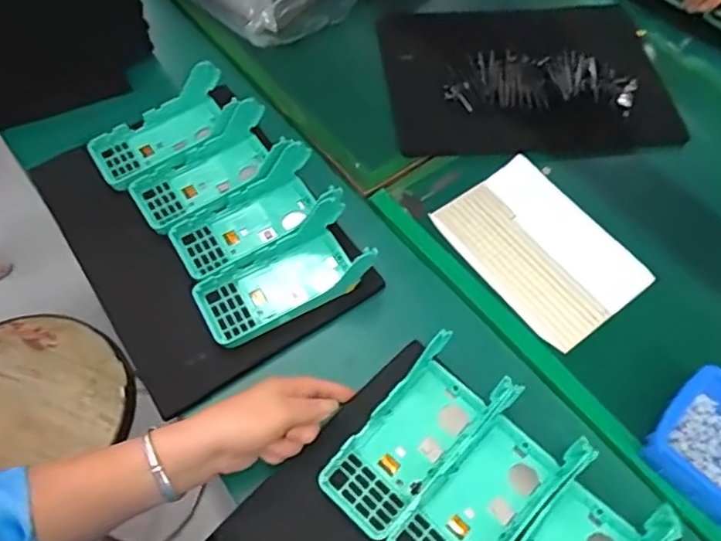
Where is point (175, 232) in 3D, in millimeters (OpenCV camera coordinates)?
(-195, -40, 613)

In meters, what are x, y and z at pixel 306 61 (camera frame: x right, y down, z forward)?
(-0.078, -0.300, 0.834)

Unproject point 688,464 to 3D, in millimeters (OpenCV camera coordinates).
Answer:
(273, 161, 484)

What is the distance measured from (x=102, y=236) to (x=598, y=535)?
588 mm

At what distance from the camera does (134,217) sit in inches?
26.20

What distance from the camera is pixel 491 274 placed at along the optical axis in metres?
0.597

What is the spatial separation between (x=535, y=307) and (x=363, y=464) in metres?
0.227

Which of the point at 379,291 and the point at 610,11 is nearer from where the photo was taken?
the point at 379,291

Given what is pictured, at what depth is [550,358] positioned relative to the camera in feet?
1.818

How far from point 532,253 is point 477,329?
114mm

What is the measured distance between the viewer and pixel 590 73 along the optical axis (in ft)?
2.369

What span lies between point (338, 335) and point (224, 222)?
6.92 inches

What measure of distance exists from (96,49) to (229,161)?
22.3 cm

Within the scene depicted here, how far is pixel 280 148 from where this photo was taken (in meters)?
0.617

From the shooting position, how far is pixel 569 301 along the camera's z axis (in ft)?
1.919

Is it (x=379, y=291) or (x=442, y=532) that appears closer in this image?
(x=442, y=532)

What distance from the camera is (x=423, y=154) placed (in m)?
0.677

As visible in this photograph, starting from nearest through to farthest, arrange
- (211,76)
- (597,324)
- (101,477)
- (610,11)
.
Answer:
(101,477) < (597,324) < (211,76) < (610,11)

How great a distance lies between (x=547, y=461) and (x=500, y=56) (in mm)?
495

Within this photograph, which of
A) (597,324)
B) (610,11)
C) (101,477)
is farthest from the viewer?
(610,11)

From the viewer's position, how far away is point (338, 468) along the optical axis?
50.4cm

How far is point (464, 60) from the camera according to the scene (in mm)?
729
